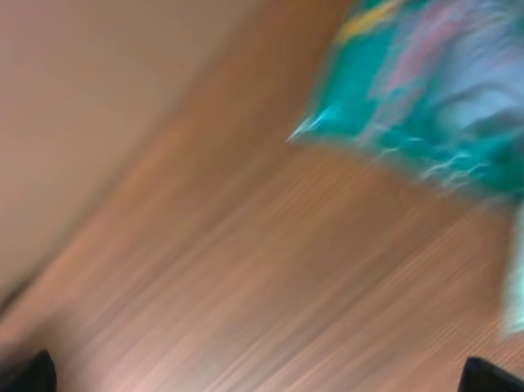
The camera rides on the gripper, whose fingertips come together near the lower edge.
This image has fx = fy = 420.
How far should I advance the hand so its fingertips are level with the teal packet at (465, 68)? 22.7 cm.
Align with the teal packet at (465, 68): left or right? Right.
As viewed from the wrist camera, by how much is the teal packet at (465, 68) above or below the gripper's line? 5.0 cm up.
